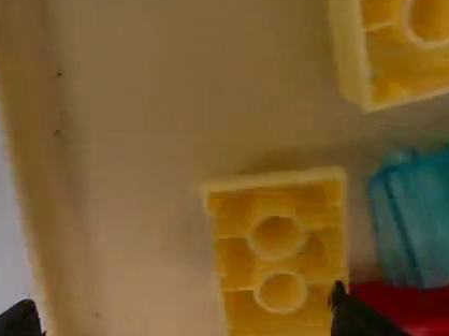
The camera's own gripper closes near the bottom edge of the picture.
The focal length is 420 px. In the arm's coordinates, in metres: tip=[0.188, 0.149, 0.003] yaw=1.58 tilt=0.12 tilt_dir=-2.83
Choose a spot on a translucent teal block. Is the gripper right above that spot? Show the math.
Translucent teal block: pixel (445, 213)
Going straight down, the gripper lands at: (191, 242)
Offset right in the image ≈ 0.065 m
Offset up in the image ≈ 0.017 m
Image right, in the arm's axes = (cos(yaw), sin(yaw)) = (cos(1.58), sin(1.58)) = (-0.009, 1.000)
Image up, in the arm's axes = (-sin(yaw), cos(yaw)) = (-1.000, -0.009)
Move = offset right × image right + offset up × image up = 0.065 × (-0.009, 1.000) + 0.017 × (-1.000, -0.009) = (-0.018, 0.065) m
New position = tip + move = (0.188, 0.149) + (-0.018, 0.065) = (0.170, 0.214) m
Distance to move = √((-0.018)² + 0.065²) = 0.067 m
Lined up (within 0.02 m)? 0.067 ≥ 0.02, so no
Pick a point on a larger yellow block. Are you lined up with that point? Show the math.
Larger yellow block: pixel (434, 9)
Going straight down, the gripper lands at: (191, 242)
Offset right in the image ≈ 0.049 m
Offset up in the image ≈ 0.066 m
Image right, in the arm's axes = (cos(yaw), sin(yaw)) = (cos(1.58), sin(1.58)) = (-0.009, 1.000)
Image up, in the arm's axes = (-sin(yaw), cos(yaw)) = (-1.000, -0.009)
Move = offset right × image right + offset up × image up = 0.049 × (-0.009, 1.000) + 0.066 × (-1.000, -0.009) = (-0.066, 0.048) m
New position = tip + move = (0.188, 0.149) + (-0.066, 0.048) = (0.122, 0.197) m
Distance to move = √((-0.066)² + 0.048²) = 0.082 m
Lined up (within 0.02 m)? 0.082 ≥ 0.02, so no
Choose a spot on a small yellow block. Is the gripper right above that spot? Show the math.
Small yellow block: pixel (283, 262)
Going straight down, the gripper lands at: (191, 242)
Offset right in the image ≈ 0.023 m
Offset up in the image ≈ 0.007 m (measured in the arm's xy plane; from this camera angle, the point appears below the landing spot)
Image right, in the arm's axes = (cos(yaw), sin(yaw)) = (cos(1.58), sin(1.58)) = (-0.009, 1.000)
Image up, in the arm's axes = (-sin(yaw), cos(yaw)) = (-1.000, -0.009)
Move = offset right × image right + offset up × image up = 0.023 × (-0.009, 1.000) + 0.007 × (-1.000, -0.009) = (-0.007, 0.023) m
New position = tip + move = (0.188, 0.149) + (-0.007, 0.023) = (0.181, 0.172) m
Distance to move = √((-0.007)² + 0.023²) = 0.024 m
Lined up (within 0.02 m)? 0.024 ≥ 0.02, so no
